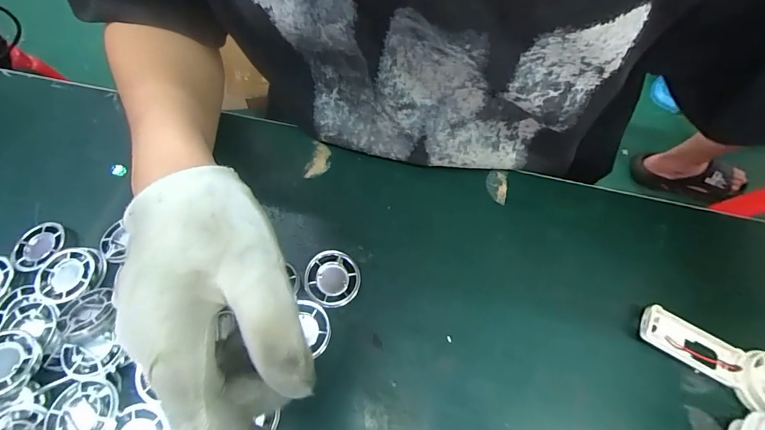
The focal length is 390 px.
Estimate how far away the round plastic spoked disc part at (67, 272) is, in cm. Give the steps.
Edge pixels: (37, 294), (98, 255)
Physical size ≈ 5.2 cm
Size in the image = √((98 − 37)² + (294 − 255)²) = 72 px
Depth = focal length × physical size ÷ size in the image = 390 × 5.2 ÷ 72 = 28.2 cm
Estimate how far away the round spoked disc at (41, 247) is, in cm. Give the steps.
Edge pixels: (13, 267), (62, 225)
Physical size ≈ 4.9 cm
Size in the image = √((62 − 13)² + (267 − 225)²) = 65 px
Depth = focal length × physical size ÷ size in the image = 390 × 4.9 ÷ 65 = 29.4 cm
